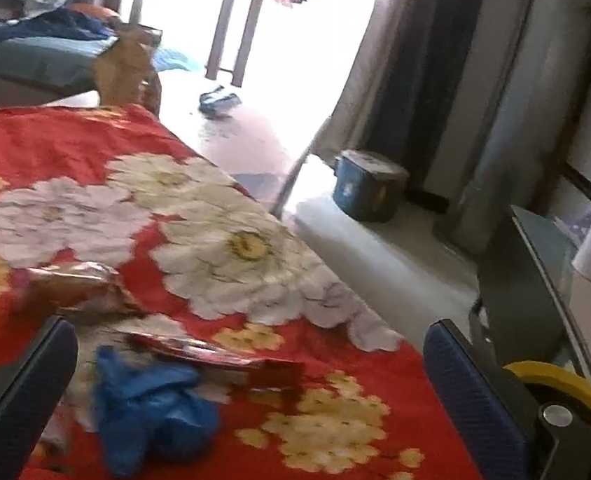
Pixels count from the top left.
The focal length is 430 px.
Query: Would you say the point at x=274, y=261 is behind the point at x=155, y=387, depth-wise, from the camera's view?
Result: Yes.
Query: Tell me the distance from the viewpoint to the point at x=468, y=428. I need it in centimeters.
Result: 9 centimetres.
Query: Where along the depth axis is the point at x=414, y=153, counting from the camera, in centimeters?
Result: 206 centimetres.
